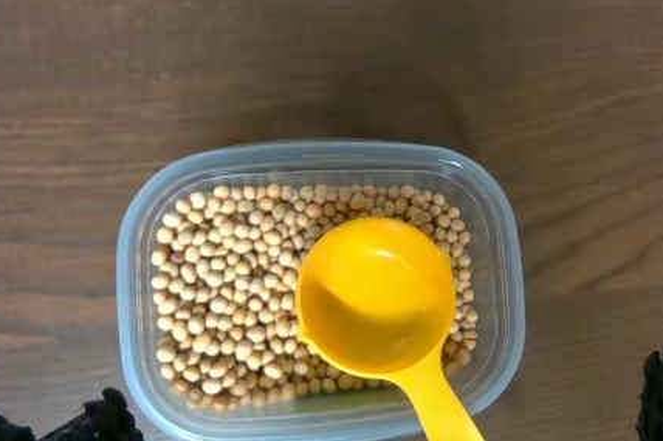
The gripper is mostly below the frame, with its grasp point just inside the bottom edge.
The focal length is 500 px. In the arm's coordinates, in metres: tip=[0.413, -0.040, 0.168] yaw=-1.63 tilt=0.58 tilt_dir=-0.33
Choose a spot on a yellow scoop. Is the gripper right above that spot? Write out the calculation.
Yellow scoop: pixel (374, 282)
Where the gripper would land: (321, 364)
Offset right in the image ≈ 0.021 m
Offset up in the image ≈ 0.034 m
Image right, in the arm's axes = (cos(yaw), sin(yaw)) = (cos(-1.63), sin(-1.63)) = (-0.059, -0.998)
Image up, in the arm's axes = (-sin(yaw), cos(yaw)) = (0.998, -0.059)
Move = offset right × image right + offset up × image up = 0.021 × (-0.059, -0.998) + 0.034 × (0.998, -0.059) = (0.033, -0.023) m
Target = tip + move = (0.413, -0.040) + (0.033, -0.023) = (0.446, -0.063) m
Length of the move = √(0.033² + (-0.023)²) = 0.040 m
Lined up (within 0.02 m)? 0.040 ≥ 0.02, so no
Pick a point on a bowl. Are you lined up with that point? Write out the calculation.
Bowl: pixel (326, 420)
Where the gripper would land: (321, 364)
Offset right in the image ≈ 0.001 m
Offset up in the image ≈ -0.021 m
Image right, in the arm's axes = (cos(yaw), sin(yaw)) = (cos(-1.63), sin(-1.63)) = (-0.059, -0.998)
Image up, in the arm's axes = (-sin(yaw), cos(yaw)) = (0.998, -0.059)
Move = offset right × image right + offset up × image up = 0.001 × (-0.059, -0.998) + (-0.021) × (0.998, -0.059) = (-0.021, 0.000) m
Target = tip + move = (0.413, -0.040) + (-0.021, 0.000) = (0.392, -0.040) m
Length of the move = √((-0.021)² + 0.000²) = 0.021 m
Lined up (within 0.02 m)? 0.021 ≥ 0.02, so no
